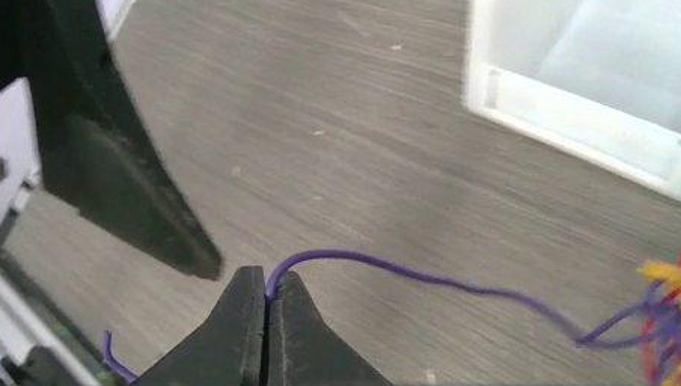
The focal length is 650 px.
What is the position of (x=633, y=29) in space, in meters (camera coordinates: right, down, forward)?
(0.149, -0.084, 0.349)

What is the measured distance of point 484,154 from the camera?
36.9 cm

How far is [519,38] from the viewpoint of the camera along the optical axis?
33.8 cm

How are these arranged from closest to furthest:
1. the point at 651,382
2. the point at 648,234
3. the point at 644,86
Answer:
the point at 651,382
the point at 648,234
the point at 644,86

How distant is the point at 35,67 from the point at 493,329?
0.249 metres

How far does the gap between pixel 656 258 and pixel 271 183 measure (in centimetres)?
23.3

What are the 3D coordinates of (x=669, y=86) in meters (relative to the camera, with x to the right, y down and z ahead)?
(0.158, -0.051, 0.331)

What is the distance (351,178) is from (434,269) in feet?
0.267

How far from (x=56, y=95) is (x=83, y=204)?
4.5 cm

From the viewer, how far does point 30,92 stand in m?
0.198

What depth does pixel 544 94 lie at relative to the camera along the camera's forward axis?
31.6 cm

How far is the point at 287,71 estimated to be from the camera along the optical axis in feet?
1.523

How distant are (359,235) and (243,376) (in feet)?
1.022

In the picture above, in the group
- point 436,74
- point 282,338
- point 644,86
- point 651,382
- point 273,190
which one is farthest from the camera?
point 273,190

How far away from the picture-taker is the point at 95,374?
0.469 m

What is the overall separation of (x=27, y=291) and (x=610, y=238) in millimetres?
464

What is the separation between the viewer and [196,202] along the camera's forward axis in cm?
47.1

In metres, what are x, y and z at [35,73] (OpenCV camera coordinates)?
(-0.093, -0.037, 0.192)

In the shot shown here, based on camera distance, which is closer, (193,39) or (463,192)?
(463,192)

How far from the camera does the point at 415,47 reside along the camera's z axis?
415 millimetres

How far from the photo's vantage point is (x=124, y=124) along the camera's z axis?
0.199 metres

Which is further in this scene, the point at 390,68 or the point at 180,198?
the point at 390,68

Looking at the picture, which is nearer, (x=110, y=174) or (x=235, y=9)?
(x=110, y=174)
